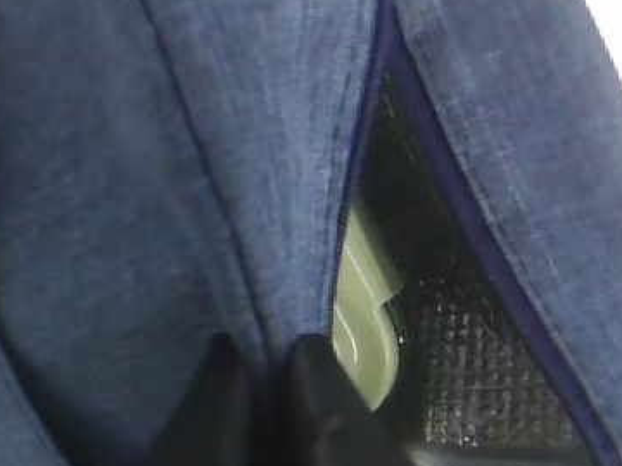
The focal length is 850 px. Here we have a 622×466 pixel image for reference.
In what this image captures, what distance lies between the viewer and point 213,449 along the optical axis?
87mm

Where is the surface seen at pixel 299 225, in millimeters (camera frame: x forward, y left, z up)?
(105, 1, 1)

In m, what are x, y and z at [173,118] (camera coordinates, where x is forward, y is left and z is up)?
(0.100, 0.016, 0.014)

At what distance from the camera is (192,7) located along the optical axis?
9.6 centimetres

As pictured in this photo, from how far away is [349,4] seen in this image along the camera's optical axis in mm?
109

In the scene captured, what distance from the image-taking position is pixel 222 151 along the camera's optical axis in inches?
3.90

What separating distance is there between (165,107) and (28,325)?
5.3cm

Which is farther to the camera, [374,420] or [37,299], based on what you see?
[37,299]

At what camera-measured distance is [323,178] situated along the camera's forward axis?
0.108 meters

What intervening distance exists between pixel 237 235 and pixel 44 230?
40 millimetres

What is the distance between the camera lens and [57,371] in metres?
0.135

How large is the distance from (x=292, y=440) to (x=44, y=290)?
0.054 m

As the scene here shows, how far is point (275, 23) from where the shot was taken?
4.01 inches

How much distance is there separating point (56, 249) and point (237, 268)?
37 millimetres

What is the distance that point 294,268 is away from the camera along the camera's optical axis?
0.343ft
